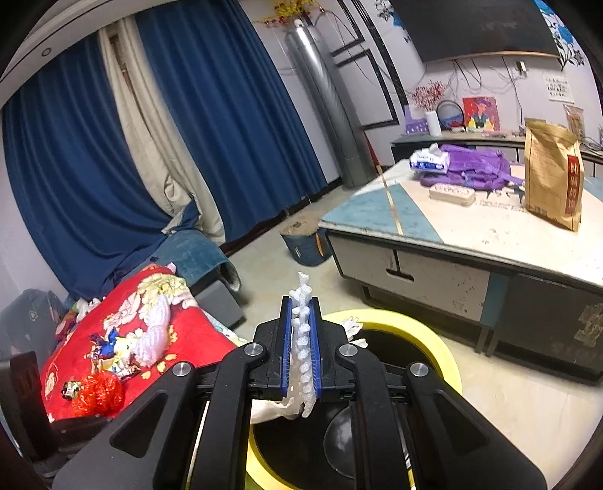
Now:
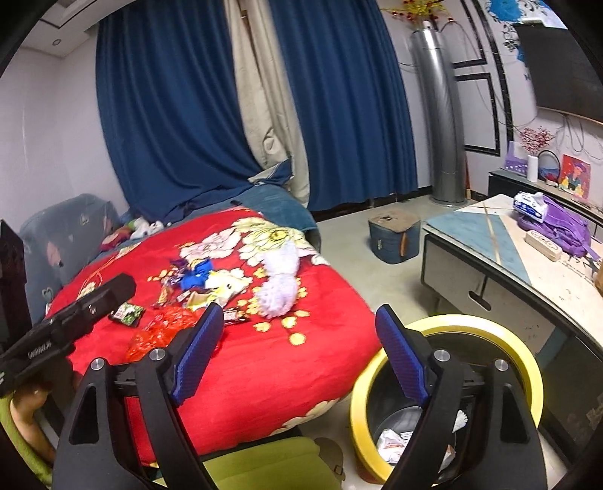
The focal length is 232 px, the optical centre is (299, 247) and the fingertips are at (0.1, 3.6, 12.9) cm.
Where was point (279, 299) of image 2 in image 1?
[145, 350]
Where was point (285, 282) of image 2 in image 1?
[149, 335]
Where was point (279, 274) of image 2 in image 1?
[151, 328]
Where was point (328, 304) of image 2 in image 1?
[189, 343]
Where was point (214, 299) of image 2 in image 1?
[117, 361]
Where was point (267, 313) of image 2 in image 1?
[145, 363]
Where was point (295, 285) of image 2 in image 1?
[161, 334]
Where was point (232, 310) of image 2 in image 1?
[131, 366]
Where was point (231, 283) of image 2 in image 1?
[129, 344]
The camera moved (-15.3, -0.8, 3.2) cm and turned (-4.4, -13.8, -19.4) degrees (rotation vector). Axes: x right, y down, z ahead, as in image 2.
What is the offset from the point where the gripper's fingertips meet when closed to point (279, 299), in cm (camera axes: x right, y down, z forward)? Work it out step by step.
In image 1: (145, 350)
Lens distortion: too large to triangulate
Estimated depth ≈ 26.7 cm
Right of the camera ≈ -2.4 cm
Down from the camera ≈ 6.1 cm
From the fingertips = (right, down, depth) − fingertips = (-2.4, 6.1, 26.7) − (0.1, 3.6, 12.9) = (-2.5, 2.5, 13.8) cm
Would the fingertips close on that exact spot? no
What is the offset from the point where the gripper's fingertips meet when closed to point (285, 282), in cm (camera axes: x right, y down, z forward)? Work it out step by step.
In image 1: (149, 335)
Lens distortion: too large to triangulate
Estimated depth ≈ 28.4 cm
Right of the camera = (x − centre x) × depth / focal length = (285 − 299) × 28.4 / 232 = -1.7 cm
Down from the camera = (y − centre y) × depth / focal length = (282 − 247) × 28.4 / 232 = 4.3 cm
From the fingertips = (right, down, depth) − fingertips = (-1.7, 4.3, 28.4) − (0.1, 3.6, 12.9) = (-1.8, 0.7, 15.5) cm
Would the fingertips close on that exact spot? no
